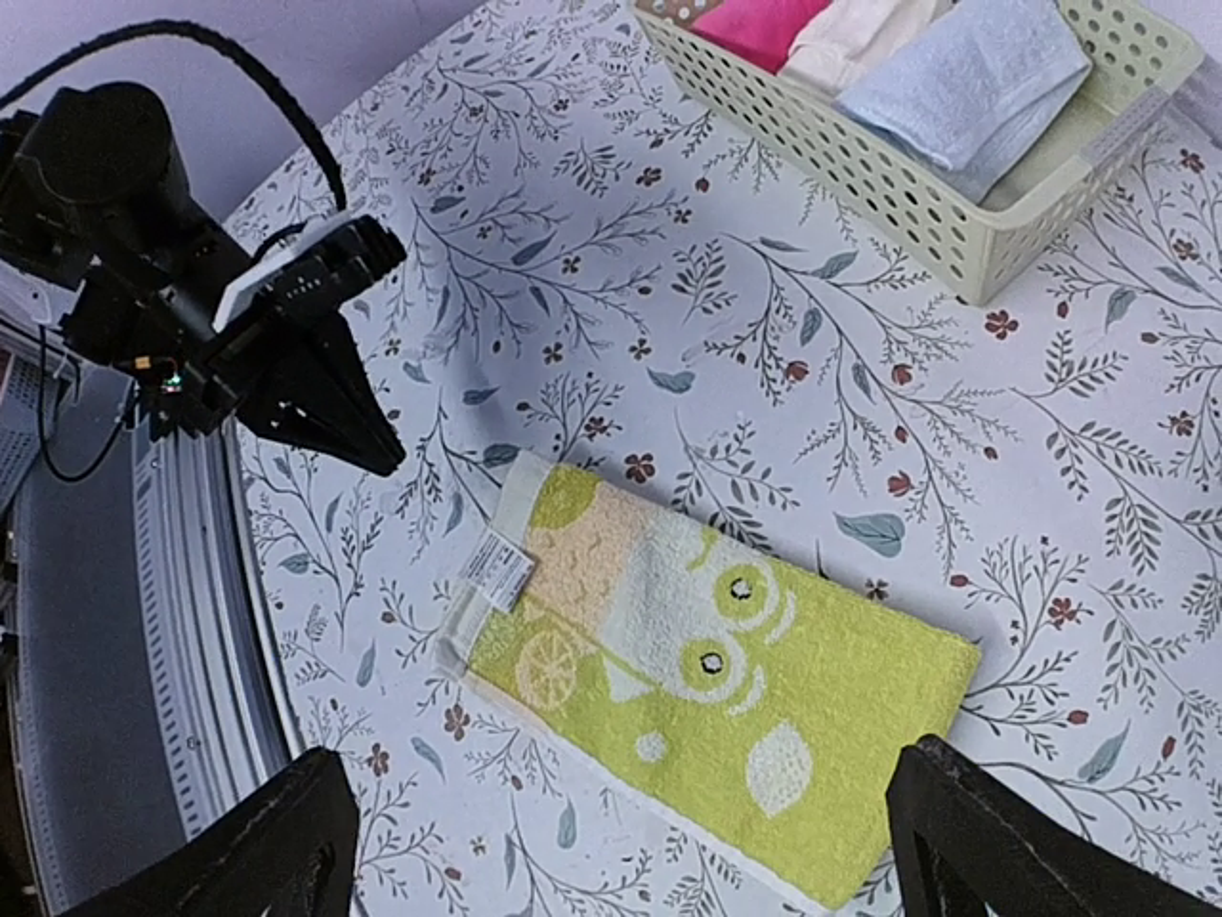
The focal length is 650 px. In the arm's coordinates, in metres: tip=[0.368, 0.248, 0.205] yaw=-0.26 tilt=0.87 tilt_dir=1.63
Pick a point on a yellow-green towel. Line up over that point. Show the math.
Yellow-green towel: pixel (745, 696)
Spot straight below the gripper: (776, 722)
Gap right in the picture ~ -0.013 m
Gap up in the picture ~ 0.013 m
Picture right, in the arm's axes = (cos(yaw), sin(yaw)) = (cos(-0.26), sin(-0.26)) = (0.966, -0.257)
Picture up, in the arm's axes = (-sin(yaw), cos(yaw)) = (0.257, 0.966)
Move = gap right * picture right + gap up * picture up = -0.013 * (0.966, -0.257) + 0.013 * (0.257, 0.966) = (-0.009, 0.016) m
Target = tip + move = (0.368, 0.248) + (-0.009, 0.016) = (0.359, 0.264) m
Distance to move = sqrt((-0.009)**2 + 0.016**2) = 0.018 m
Lined up before the move (within 0.02 m)? 0.018 < 0.02, so yes
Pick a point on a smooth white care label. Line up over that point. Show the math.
Smooth white care label: pixel (499, 568)
Spot straight below the gripper: (776, 722)
Gap right in the picture ~ -0.131 m
Gap up in the picture ~ 0.079 m
Picture right, in the arm's axes = (cos(yaw), sin(yaw)) = (cos(-0.26), sin(-0.26)) = (0.966, -0.257)
Picture up, in the arm's axes = (-sin(yaw), cos(yaw)) = (0.257, 0.966)
Move = gap right * picture right + gap up * picture up = -0.131 * (0.966, -0.257) + 0.079 * (0.257, 0.966) = (-0.106, 0.110) m
Target = tip + move = (0.368, 0.248) + (-0.106, 0.110) = (0.262, 0.358) m
Distance to move = sqrt((-0.106)**2 + 0.110**2) = 0.153 m
Lined up before the move (within 0.02 m)? 0.153 >= 0.02, so no
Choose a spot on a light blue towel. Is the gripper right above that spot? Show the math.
Light blue towel: pixel (965, 96)
Spot straight below the gripper: (776, 722)
Gap right in the picture ~ 0.146 m
Gap up in the picture ~ 0.282 m
Picture right, in the arm's axes = (cos(yaw), sin(yaw)) = (cos(-0.26), sin(-0.26)) = (0.966, -0.257)
Picture up, in the arm's axes = (-sin(yaw), cos(yaw)) = (0.257, 0.966)
Move = gap right * picture right + gap up * picture up = 0.146 * (0.966, -0.257) + 0.282 * (0.257, 0.966) = (0.214, 0.235) m
Target = tip + move = (0.368, 0.248) + (0.214, 0.235) = (0.582, 0.483) m
Distance to move = sqrt(0.214**2 + 0.235**2) = 0.318 m
Lined up (within 0.02 m)? 0.318 >= 0.02, so no
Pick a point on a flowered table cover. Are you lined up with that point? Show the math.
Flowered table cover: pixel (631, 297)
Spot straight below the gripper: (776, 722)
Gap right in the picture ~ -0.062 m
Gap up in the picture ~ 0.234 m
Picture right, in the arm's axes = (cos(yaw), sin(yaw)) = (cos(-0.26), sin(-0.26)) = (0.966, -0.257)
Picture up, in the arm's axes = (-sin(yaw), cos(yaw)) = (0.257, 0.966)
Move = gap right * picture right + gap up * picture up = -0.062 * (0.966, -0.257) + 0.234 * (0.257, 0.966) = (0.000, 0.242) m
Target = tip + move = (0.368, 0.248) + (0.000, 0.242) = (0.368, 0.490) m
Distance to move = sqrt(0.000**2 + 0.242**2) = 0.242 m
Lined up (within 0.02 m)? 0.242 >= 0.02, so no
